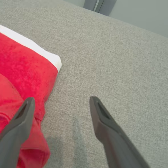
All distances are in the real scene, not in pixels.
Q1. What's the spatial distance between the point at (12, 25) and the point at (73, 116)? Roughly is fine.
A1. around 0.17 meters

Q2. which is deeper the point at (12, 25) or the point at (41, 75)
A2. the point at (12, 25)

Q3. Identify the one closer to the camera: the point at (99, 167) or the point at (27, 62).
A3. the point at (27, 62)

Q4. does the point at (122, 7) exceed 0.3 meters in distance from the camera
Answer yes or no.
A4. yes

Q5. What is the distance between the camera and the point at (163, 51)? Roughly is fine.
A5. around 0.29 meters

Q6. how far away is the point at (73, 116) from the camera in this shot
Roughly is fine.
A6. around 0.18 meters

